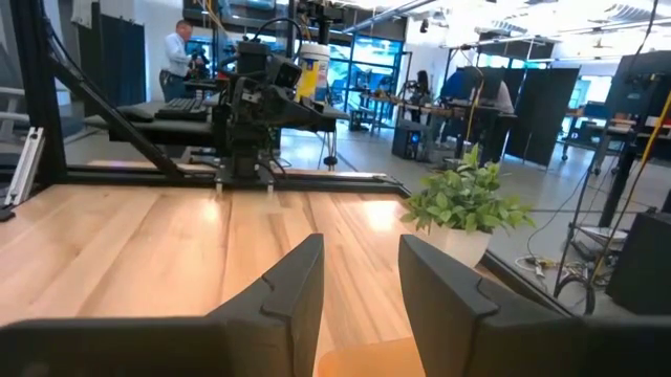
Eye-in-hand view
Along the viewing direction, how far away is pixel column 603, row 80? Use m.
Its depth is about 4.181m.
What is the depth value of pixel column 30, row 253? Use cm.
42.6cm or so.
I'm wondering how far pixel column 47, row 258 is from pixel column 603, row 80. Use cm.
Around 548.5cm.
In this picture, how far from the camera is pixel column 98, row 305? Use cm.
Maybe 35.4cm.
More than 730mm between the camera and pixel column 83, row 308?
No.
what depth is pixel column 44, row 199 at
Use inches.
Looks like 23.0in.
